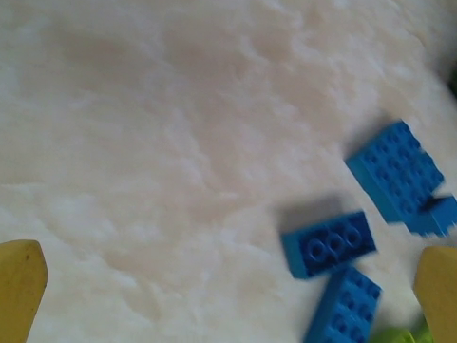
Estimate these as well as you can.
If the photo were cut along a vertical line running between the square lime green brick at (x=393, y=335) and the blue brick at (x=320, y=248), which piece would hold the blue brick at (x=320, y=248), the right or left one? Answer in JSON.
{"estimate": "left"}
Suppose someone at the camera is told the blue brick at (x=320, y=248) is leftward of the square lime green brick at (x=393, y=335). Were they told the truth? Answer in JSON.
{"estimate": "yes"}
